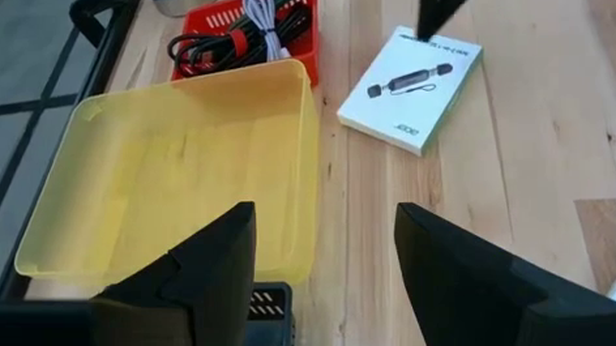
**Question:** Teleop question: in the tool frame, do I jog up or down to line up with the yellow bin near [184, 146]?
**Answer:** Down.

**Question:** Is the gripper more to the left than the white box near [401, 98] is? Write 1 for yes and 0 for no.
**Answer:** 1

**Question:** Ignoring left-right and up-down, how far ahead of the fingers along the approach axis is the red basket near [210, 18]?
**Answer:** 40.7 cm.

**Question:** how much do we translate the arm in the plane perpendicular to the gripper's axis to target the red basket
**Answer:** 10.2 cm left, 3.1 cm up.

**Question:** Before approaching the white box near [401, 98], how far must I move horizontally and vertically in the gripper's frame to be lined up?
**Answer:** 8.6 cm right, 2.9 cm down.

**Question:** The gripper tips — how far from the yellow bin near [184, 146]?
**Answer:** 36.4 cm.

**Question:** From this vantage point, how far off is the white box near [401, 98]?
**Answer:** 37.1 cm.

